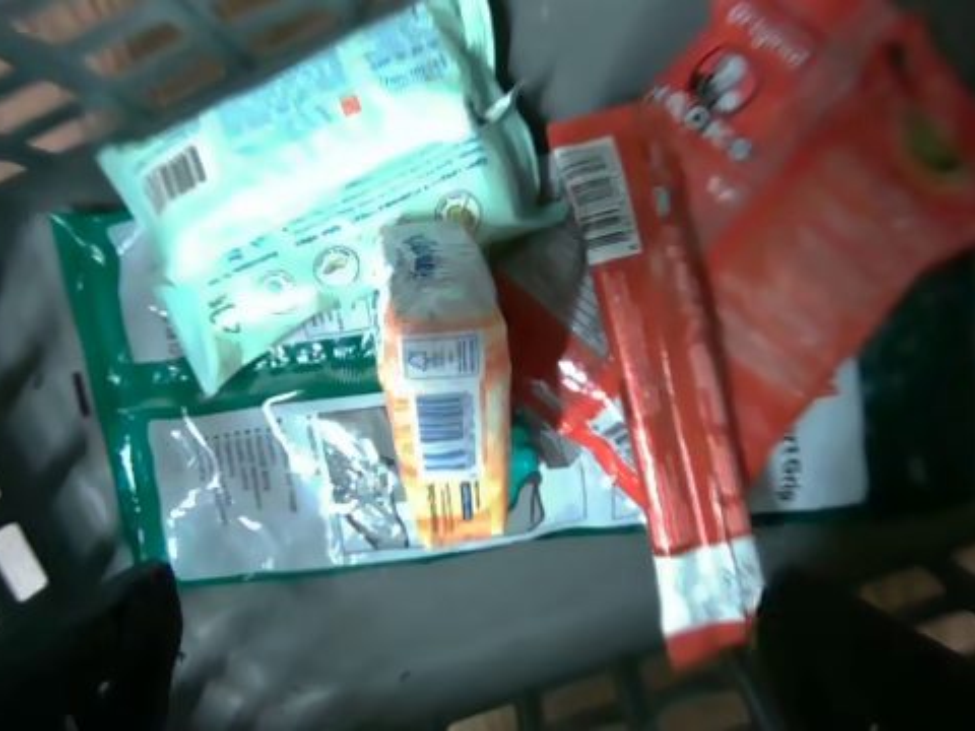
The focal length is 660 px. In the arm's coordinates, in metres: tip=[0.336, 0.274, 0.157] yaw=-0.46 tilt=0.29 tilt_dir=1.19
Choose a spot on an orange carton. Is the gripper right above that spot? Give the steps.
Orange carton: pixel (447, 386)
Spot straight below the gripper: (467, 462)
Error right in the image ≈ -0.004 m
Error up in the image ≈ 0.020 m
Image right, in the arm's axes = (cos(yaw), sin(yaw)) = (cos(-0.46), sin(-0.46)) = (0.896, -0.444)
Image up, in the arm's axes = (-sin(yaw), cos(yaw)) = (0.444, 0.896)
Move = error right × image right + error up × image up = -0.004 × (0.896, -0.444) + 0.020 × (0.444, 0.896) = (0.005, 0.020) m
Target = tip + move = (0.336, 0.274) + (0.005, 0.020) = (0.341, 0.294) m
Length of the move = √(0.005² + 0.020²) = 0.021 m
Lined up (within 0.02 m)? 0.021 ≥ 0.02, so no
